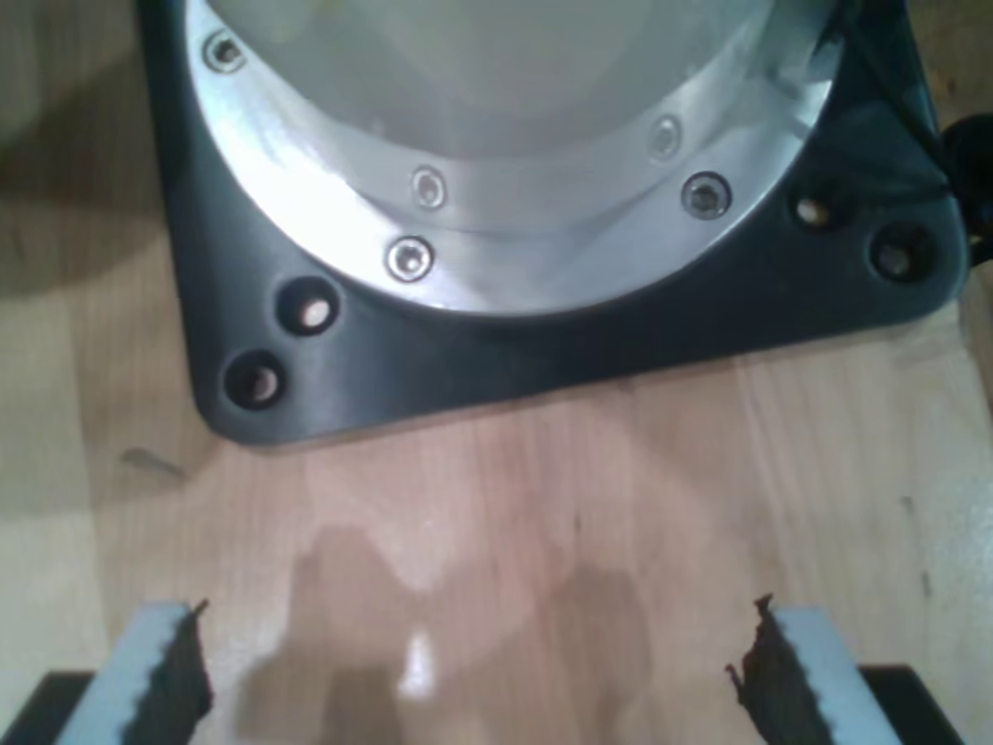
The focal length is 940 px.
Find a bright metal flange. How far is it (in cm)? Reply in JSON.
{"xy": [512, 233], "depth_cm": 16.7}
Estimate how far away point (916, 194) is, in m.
0.172
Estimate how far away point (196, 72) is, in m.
0.178
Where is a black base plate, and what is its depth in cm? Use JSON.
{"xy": [512, 357], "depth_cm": 17.6}
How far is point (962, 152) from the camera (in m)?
0.172
